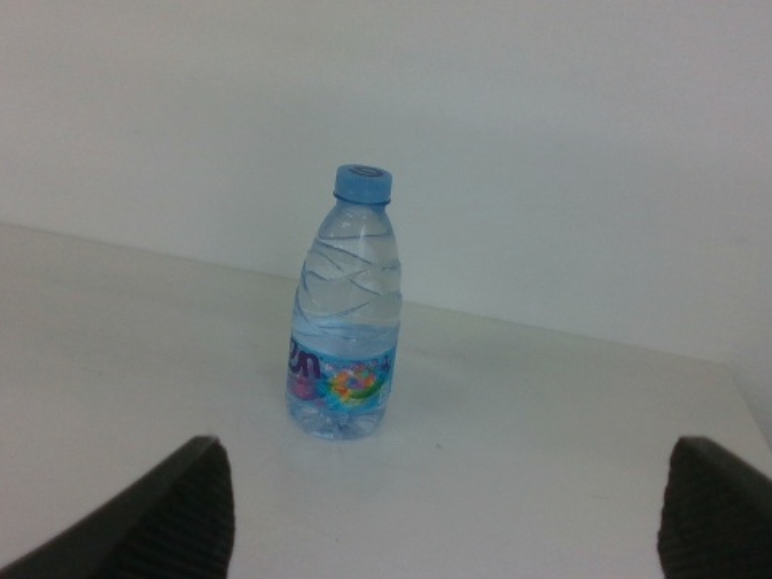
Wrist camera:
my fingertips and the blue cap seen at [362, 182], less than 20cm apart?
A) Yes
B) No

B) No

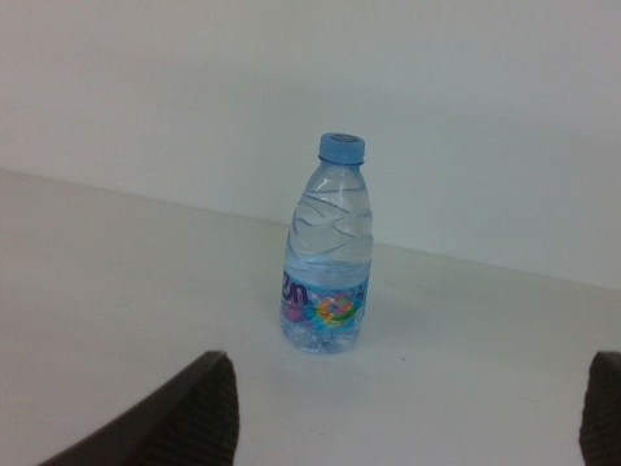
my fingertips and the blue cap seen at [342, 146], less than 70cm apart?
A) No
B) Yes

B) Yes

